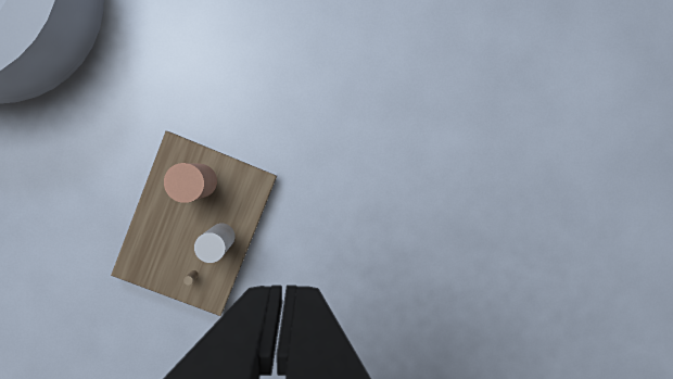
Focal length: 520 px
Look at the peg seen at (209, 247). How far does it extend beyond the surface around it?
~3.9 centimeters
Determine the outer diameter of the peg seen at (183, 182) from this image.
~1.7 centimeters
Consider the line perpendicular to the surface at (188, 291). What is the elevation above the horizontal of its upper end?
~90 deg
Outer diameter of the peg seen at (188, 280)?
~0.4 centimeters
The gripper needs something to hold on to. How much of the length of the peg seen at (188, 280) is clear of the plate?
~1.4 centimeters
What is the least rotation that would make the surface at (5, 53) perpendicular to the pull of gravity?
~0 deg
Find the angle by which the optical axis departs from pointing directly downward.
~5 deg
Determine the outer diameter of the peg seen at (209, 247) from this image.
~1.3 centimeters
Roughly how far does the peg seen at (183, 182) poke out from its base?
~3.9 centimeters
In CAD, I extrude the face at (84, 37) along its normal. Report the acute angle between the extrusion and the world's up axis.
~90 deg
